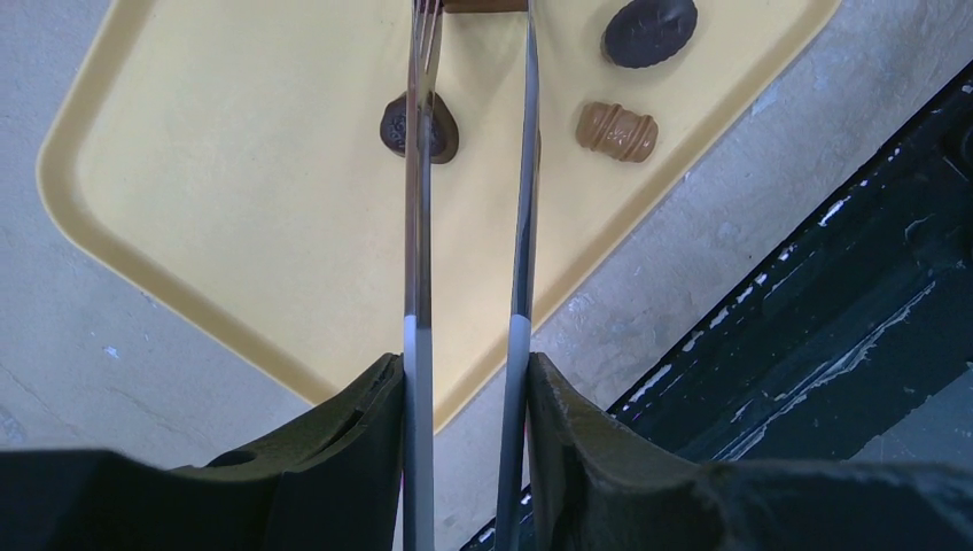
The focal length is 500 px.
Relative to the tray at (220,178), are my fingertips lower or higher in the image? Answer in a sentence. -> The fingertips are lower in the image.
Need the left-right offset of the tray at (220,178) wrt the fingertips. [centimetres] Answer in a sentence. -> Relative to the jaws, the side-to-side position of the tray at (220,178) is 11.8 cm to the left.
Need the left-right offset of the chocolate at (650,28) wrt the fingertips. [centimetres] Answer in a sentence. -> Relative to the jaws, the side-to-side position of the chocolate at (650,28) is 6.6 cm to the right.
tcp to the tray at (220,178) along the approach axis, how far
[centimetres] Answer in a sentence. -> Along where the gripper points, the separation between its tips and the tray at (220,178) is 10.5 cm.
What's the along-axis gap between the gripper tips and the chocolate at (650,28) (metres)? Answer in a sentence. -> Moving straight along its axis, the tool tip reaches the level of the chocolate at (650,28) after 0.111 m.
